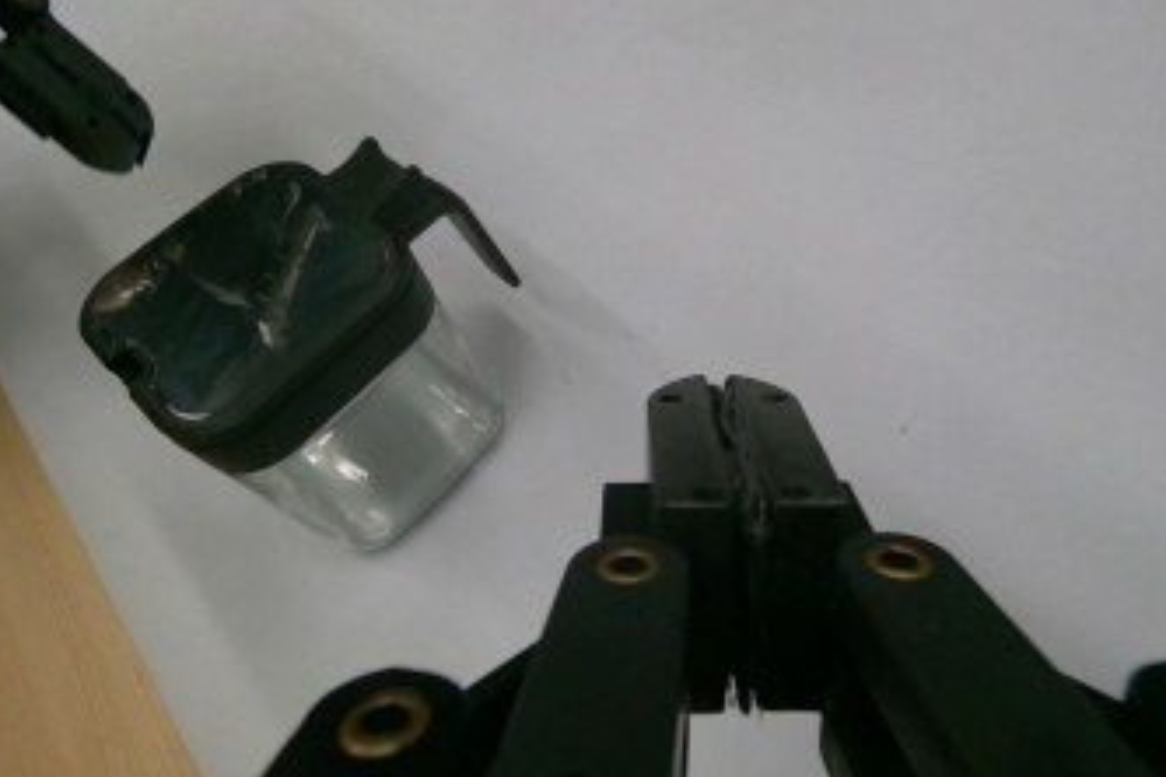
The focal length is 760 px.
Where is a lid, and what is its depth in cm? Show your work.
Position in the image: (246, 323)
Edges: (141, 404), (437, 186)
Size in the image = √((437 - 141)² + (404 - 186)²) = 368 px
Real size ≈ 9.2 cm
Distance = focal length · real size / size in the image = 760 · 9.2 / 368 = 19.0 cm
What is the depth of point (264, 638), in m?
0.238
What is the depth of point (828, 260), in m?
0.279
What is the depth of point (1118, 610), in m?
0.209
